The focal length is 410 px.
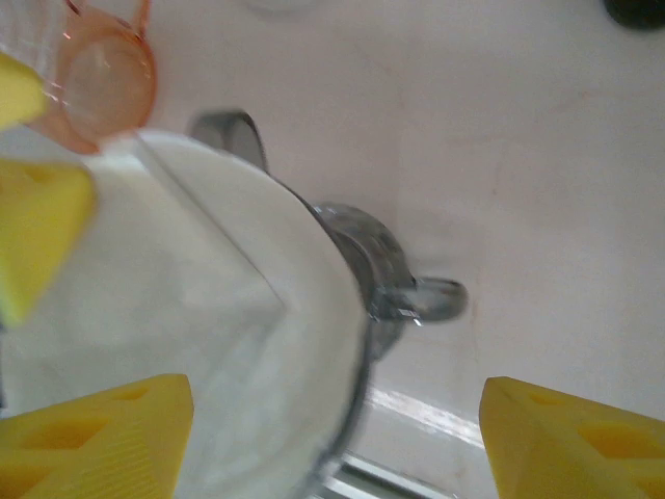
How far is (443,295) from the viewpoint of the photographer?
0.615 feet

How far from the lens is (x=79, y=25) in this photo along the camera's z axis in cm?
26.7

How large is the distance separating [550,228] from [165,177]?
226mm

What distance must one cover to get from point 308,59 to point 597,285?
236 millimetres

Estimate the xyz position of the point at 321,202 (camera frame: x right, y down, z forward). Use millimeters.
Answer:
(-6, -32, 281)

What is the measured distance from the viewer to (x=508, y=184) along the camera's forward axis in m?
0.253

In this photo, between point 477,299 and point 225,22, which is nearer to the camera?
point 477,299

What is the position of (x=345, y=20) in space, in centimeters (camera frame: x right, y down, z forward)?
(1.0, -15.6, 27.5)

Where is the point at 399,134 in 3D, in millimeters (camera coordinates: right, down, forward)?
(45, -76, 268)

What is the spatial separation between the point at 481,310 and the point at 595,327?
66mm

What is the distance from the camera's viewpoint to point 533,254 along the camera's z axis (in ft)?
0.822

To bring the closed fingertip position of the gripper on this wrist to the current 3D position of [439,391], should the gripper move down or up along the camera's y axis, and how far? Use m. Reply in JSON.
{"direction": "down", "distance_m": 0.058}

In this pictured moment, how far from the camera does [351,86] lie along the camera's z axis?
0.902 feet

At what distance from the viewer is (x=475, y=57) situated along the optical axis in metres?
0.257

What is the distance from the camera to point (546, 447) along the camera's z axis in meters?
0.067

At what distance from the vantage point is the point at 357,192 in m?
0.275

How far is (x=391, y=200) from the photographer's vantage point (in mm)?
270

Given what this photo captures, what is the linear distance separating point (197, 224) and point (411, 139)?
18.2 cm

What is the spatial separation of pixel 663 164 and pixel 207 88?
0.299 meters

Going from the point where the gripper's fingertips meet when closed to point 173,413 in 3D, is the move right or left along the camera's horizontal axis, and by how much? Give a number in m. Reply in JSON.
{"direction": "left", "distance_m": 0.034}

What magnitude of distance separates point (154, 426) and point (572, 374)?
25.1cm

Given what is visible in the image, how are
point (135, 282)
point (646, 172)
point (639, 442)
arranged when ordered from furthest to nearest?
1. point (646, 172)
2. point (135, 282)
3. point (639, 442)

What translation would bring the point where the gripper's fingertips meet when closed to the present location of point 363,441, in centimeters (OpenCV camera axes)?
(2.1, 9.6, 18.2)

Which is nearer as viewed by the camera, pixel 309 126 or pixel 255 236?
pixel 255 236

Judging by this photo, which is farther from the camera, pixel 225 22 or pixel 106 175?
pixel 225 22

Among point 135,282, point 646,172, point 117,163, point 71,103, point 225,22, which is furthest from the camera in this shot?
point 71,103

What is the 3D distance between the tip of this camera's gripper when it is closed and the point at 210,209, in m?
0.062
